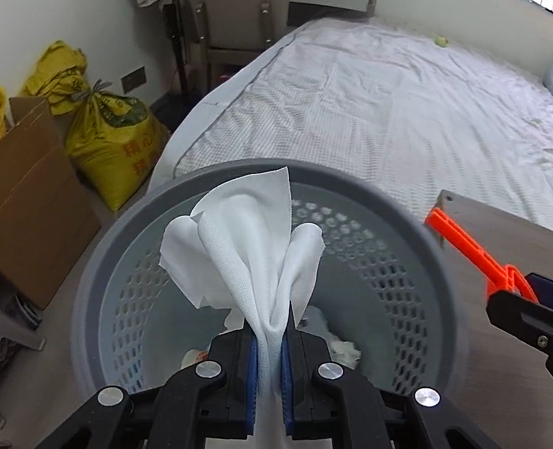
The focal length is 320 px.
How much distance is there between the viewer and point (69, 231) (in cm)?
88.3

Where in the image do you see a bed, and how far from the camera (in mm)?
(396, 119), 568 mm

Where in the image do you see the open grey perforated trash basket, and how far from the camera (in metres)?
(422, 257), 0.221 metres

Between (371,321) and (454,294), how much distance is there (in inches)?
4.86

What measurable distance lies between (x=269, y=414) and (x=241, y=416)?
4.2 cm

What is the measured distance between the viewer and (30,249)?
0.717m

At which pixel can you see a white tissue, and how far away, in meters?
(253, 247), 0.120 meters

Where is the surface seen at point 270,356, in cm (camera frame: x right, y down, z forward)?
(-0.2, 4.5, 10.0)

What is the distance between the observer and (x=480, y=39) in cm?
118.1

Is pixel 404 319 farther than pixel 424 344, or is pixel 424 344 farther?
pixel 404 319

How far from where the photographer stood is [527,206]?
429mm

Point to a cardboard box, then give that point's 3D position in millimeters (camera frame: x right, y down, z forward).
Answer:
(23, 196), at (-691, -82, 648)

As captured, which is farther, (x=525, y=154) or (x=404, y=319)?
(x=525, y=154)

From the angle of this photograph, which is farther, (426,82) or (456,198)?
(426,82)

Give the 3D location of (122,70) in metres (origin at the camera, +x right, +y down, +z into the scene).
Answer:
(-0.717, -0.730, 1.218)

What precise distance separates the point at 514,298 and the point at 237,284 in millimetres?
123

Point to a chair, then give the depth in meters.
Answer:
(238, 7), 0.963 meters

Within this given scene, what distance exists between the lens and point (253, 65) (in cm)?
74.8

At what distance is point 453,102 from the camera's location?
0.663 meters

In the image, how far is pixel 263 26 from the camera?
1.006m

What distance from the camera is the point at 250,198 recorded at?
0.480 feet

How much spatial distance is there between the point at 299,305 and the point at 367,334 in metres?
0.220
